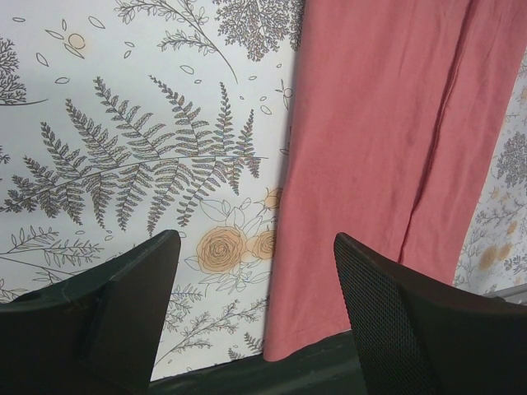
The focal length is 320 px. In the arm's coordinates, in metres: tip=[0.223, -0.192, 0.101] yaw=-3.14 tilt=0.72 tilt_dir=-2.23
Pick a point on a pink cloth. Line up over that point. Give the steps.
Pink cloth: at (405, 81)
Where the gripper would land: (196, 190)
Error right in the image ≈ 0.182 m
Error up in the image ≈ 0.073 m
Image right, in the arm's axes = (cos(yaw), sin(yaw)) = (cos(-3.14), sin(-3.14)) = (-1.000, -0.002)
Image up, in the arm's axes = (-sin(yaw), cos(yaw)) = (0.002, -1.000)
Move = error right × image right + error up × image up = 0.182 × (-1.000, -0.002) + 0.073 × (0.002, -1.000) = (-0.182, -0.073) m
New position = tip + move = (0.223, -0.192) + (-0.182, -0.073) = (0.041, -0.265) m
Distance to move = √((-0.182)² + (-0.073)²) = 0.196 m
Already lined up (within 0.02 m)? 0.196 ≥ 0.02, so no
